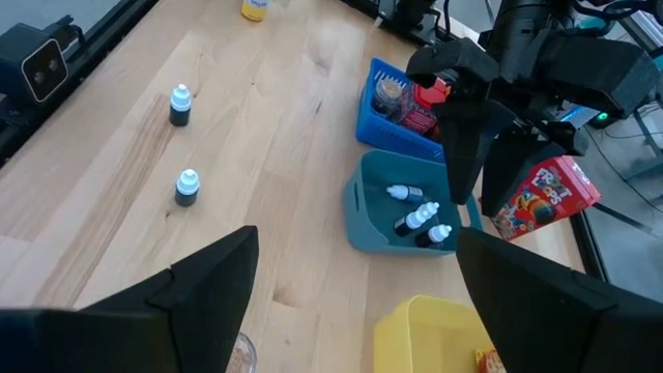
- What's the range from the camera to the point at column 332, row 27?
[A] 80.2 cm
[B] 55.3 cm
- [B]
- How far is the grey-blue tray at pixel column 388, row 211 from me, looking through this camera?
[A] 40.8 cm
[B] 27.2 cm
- [A]
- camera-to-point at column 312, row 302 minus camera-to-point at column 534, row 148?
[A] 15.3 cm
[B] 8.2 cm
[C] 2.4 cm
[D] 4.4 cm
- [D]
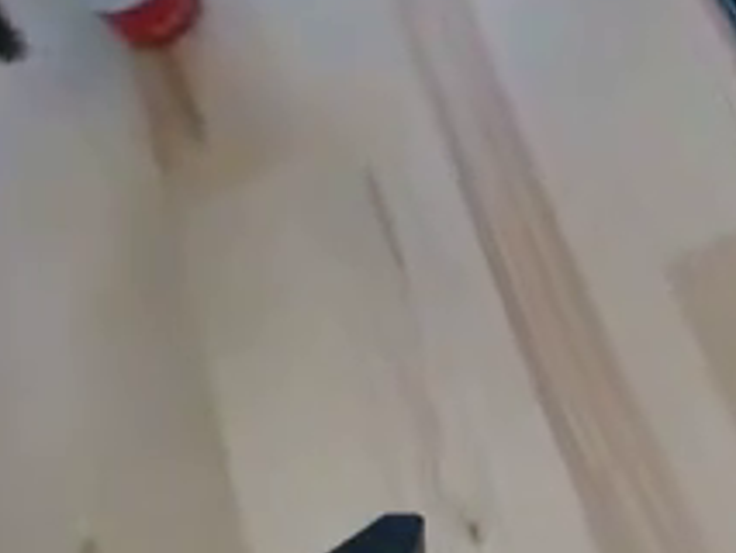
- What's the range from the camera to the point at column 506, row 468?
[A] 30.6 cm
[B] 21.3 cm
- [A]
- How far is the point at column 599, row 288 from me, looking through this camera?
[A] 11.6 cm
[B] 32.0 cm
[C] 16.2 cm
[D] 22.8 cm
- [B]
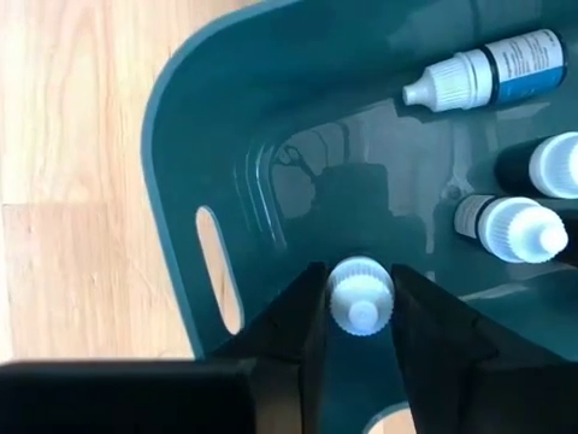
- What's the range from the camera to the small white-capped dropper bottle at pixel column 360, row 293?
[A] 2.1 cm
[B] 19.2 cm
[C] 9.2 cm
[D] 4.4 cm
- [C]
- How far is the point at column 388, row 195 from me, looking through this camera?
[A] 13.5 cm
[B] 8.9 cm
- [A]
